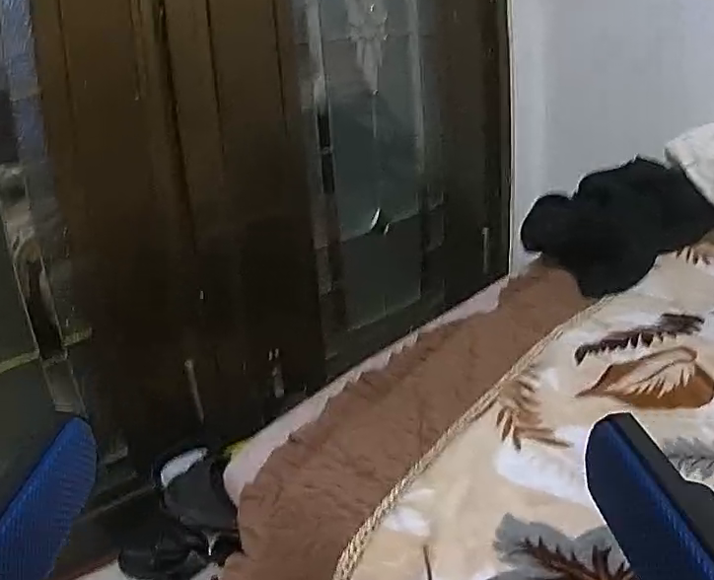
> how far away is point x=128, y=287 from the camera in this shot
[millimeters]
It's roughly 871 millimeters from the lens.
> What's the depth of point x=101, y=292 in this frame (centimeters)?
The camera is 84.2 centimeters from point x=101, y=292.
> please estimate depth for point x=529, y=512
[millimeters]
480 millimeters or so.
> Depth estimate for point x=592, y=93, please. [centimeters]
Roughly 127.3 centimeters from the viewpoint.
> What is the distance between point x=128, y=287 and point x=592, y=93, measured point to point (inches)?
About 42.4 inches apart.
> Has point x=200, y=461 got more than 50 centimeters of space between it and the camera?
Yes
